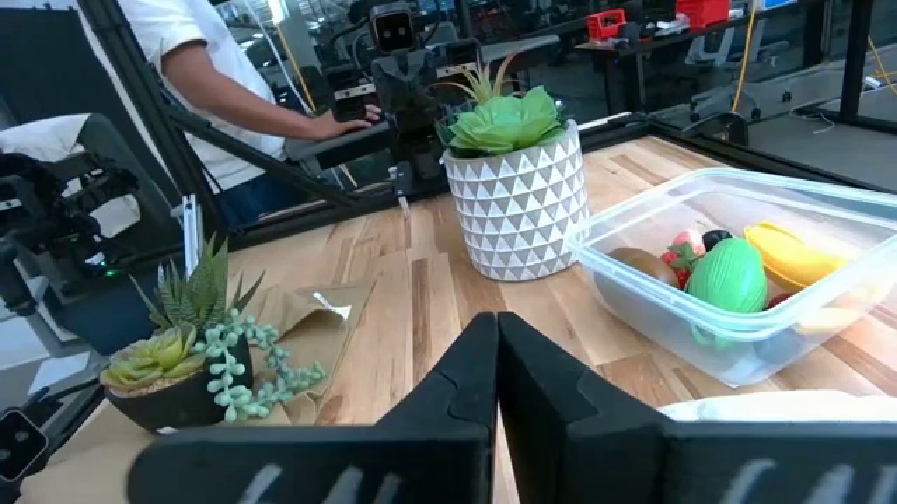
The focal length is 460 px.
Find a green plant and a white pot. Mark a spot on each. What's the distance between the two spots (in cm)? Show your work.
Green plant: pixel (154, 359), depth ≈ 32.5 cm
White pot: pixel (519, 189), depth ≈ 39.3 cm
Difference across the image ≈ 30.2 cm
Depth difference = 39.3 − 32.5 = 6.8 cm
Distance = √(difference across the image² + depth difference²) = √(30.2² + 6.8²) = 31.0 cm
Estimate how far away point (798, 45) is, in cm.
326.7
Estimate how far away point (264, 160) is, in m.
0.69
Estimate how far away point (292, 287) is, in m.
0.56
